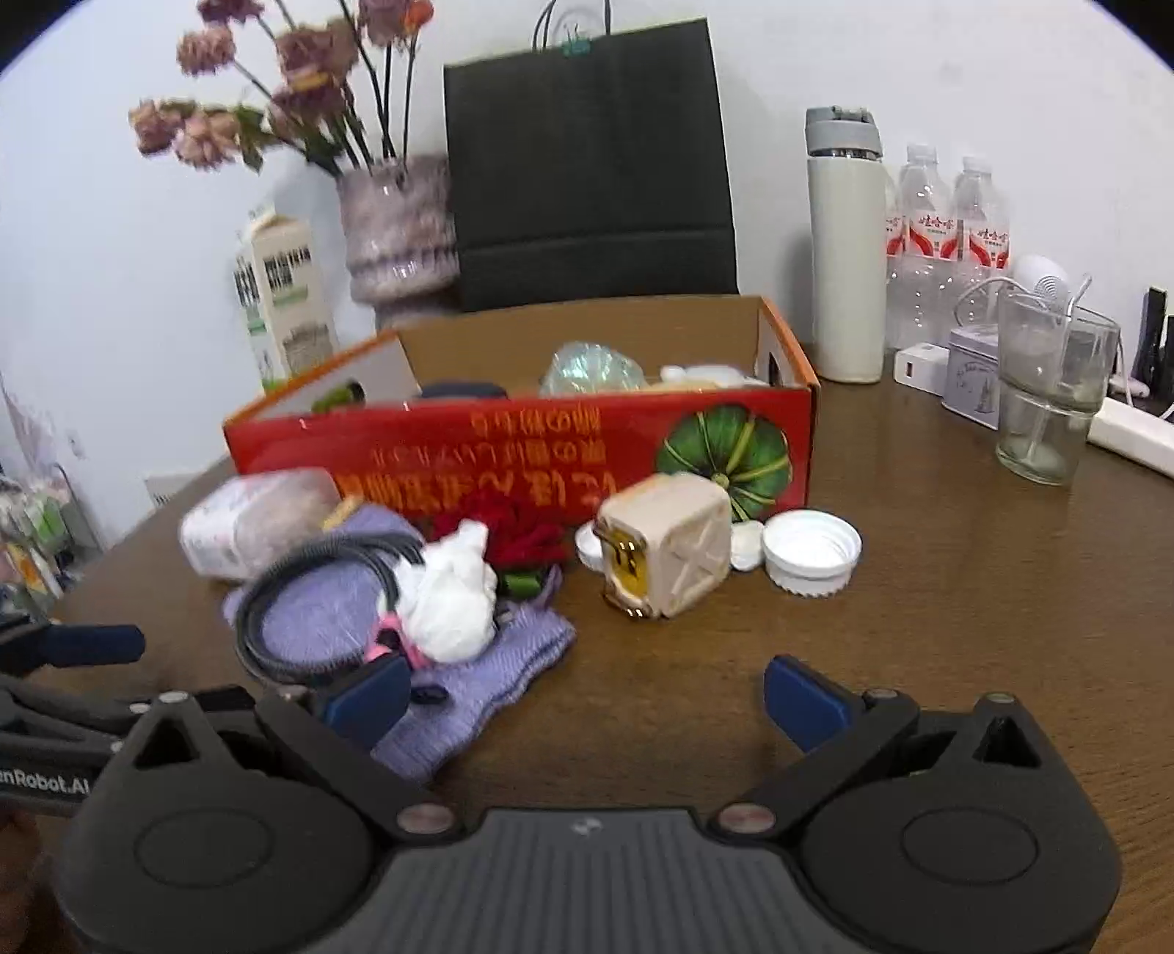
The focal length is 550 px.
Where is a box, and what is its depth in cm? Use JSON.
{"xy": [409, 455], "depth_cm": 25.2}
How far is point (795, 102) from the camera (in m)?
0.394
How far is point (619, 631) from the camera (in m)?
0.201
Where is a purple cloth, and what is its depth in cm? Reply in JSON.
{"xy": [486, 684], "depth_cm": 17.1}
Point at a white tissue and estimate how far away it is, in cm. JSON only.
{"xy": [446, 604], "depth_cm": 17.6}
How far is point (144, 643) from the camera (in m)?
0.197
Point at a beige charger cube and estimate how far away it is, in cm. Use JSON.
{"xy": [662, 531], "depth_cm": 18.3}
